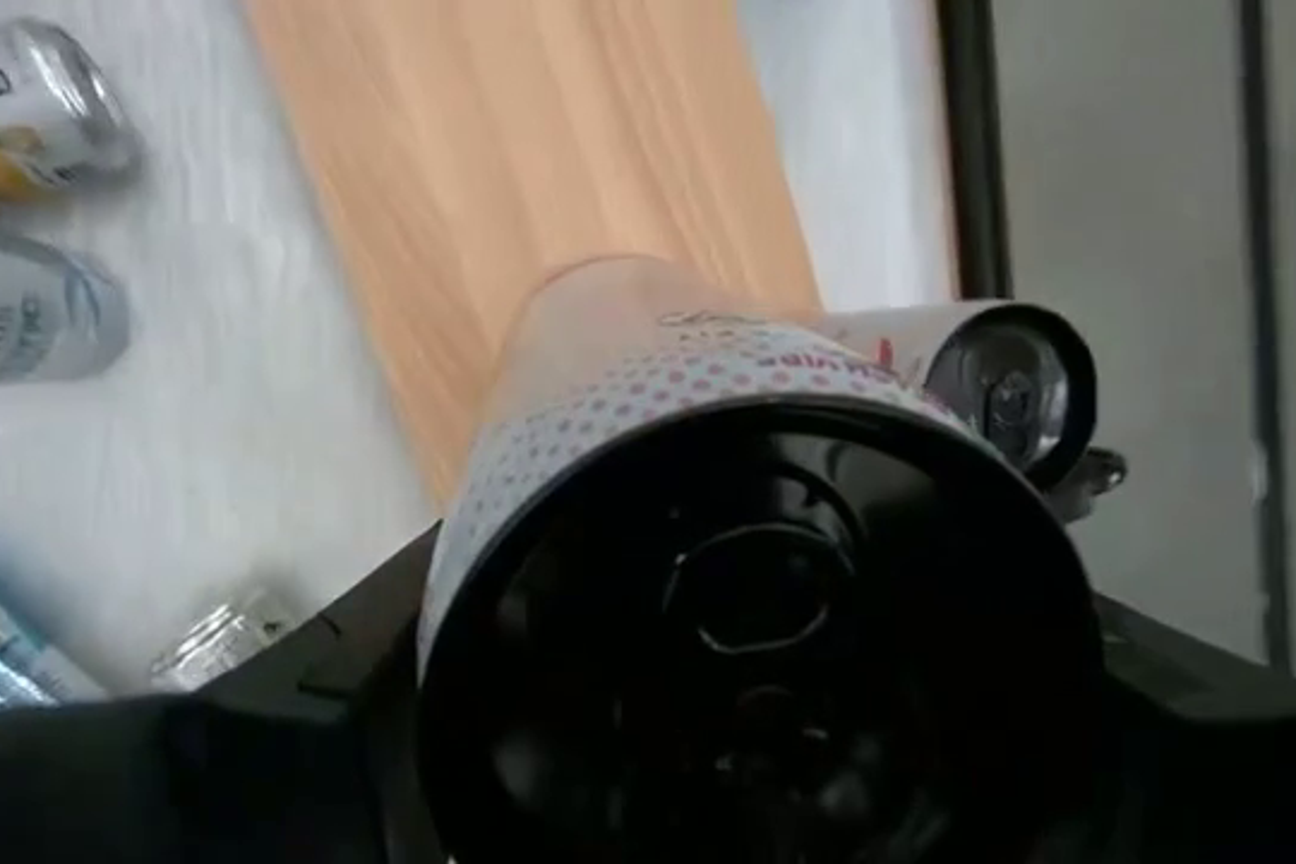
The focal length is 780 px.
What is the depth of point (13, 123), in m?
0.274
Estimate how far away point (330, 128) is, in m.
0.308
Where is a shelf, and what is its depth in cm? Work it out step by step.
Location: (550, 217)
Edges: (339, 253), (759, 94)
Span in the image = sqrt((759 - 339)^2 + (253 - 94)^2) = 449 px
Actual span: about 19.3 cm
Distance from the camera = focal length * actual span / span in the image = 780 * 19.3 / 449 = 33.5 cm
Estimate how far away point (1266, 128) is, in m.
1.458
